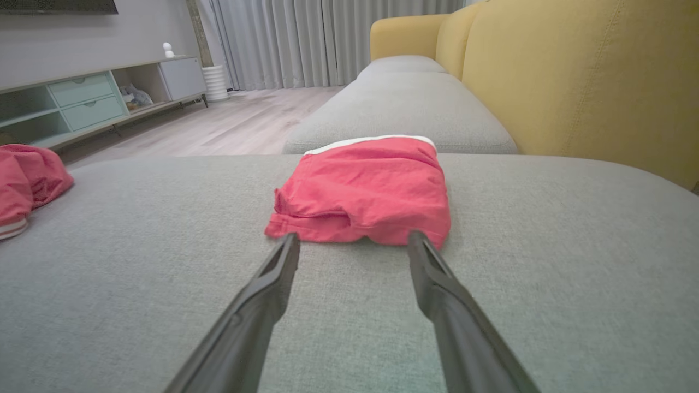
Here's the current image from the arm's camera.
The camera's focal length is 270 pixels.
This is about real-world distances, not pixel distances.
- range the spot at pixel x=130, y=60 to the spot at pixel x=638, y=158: 3318 millimetres
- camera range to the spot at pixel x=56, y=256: 258 millimetres
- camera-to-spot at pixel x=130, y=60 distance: 2284 millimetres
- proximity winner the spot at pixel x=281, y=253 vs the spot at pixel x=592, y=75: the spot at pixel x=281, y=253
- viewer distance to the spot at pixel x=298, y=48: 3287 millimetres
